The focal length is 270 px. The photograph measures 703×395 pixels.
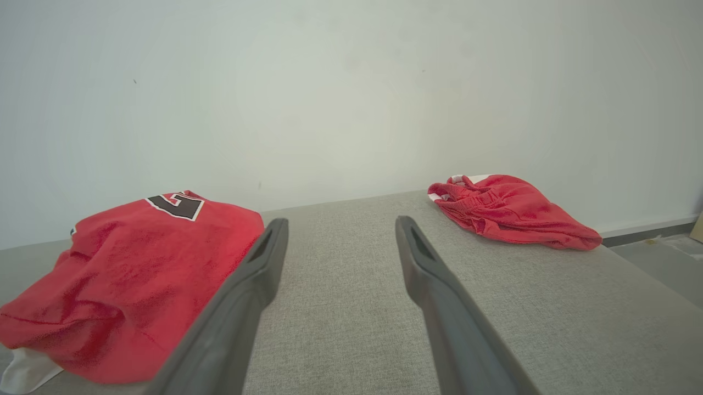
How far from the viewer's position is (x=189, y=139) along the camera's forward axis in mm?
555

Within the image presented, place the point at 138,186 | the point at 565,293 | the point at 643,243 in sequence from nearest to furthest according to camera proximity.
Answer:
the point at 565,293, the point at 138,186, the point at 643,243

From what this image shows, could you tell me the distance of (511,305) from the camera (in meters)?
0.238

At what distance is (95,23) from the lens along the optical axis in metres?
0.459

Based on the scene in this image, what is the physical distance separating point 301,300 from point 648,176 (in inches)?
39.32

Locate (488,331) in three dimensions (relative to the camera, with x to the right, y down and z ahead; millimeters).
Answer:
(33, 28, 64)

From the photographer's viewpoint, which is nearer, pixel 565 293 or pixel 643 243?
pixel 565 293

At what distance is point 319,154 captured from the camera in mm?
597

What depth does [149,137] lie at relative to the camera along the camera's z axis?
1.793 ft

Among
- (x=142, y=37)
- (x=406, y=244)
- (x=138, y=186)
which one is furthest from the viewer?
(x=138, y=186)

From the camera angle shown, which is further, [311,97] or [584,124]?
[584,124]

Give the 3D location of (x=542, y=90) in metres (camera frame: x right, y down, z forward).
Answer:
(0.427, -0.287, 0.586)

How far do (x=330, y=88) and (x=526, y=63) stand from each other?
42.7 centimetres

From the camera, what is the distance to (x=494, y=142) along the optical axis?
24.55 inches

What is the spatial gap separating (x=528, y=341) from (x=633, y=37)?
78.3cm

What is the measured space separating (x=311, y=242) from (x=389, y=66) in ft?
1.349

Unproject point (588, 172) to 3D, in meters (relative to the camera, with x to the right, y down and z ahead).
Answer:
(0.618, -0.118, 0.679)

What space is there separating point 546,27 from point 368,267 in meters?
0.644

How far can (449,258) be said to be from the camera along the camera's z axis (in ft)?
0.981

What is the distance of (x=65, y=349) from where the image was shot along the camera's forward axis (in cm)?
17.3

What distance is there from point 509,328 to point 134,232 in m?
0.309

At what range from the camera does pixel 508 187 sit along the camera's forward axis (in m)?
0.376

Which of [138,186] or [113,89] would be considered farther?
[138,186]
